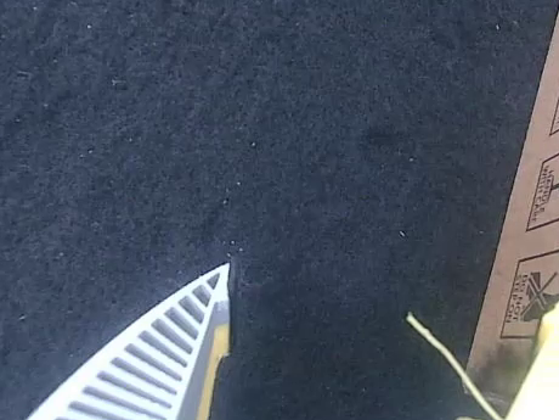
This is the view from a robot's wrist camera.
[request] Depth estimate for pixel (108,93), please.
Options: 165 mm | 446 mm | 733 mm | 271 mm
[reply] 165 mm
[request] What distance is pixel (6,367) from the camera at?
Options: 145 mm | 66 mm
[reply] 145 mm
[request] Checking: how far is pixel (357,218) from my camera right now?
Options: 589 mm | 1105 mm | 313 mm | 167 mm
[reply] 167 mm
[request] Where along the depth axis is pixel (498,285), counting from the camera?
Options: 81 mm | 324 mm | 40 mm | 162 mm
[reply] 162 mm
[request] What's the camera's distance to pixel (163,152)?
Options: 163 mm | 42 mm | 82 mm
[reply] 163 mm
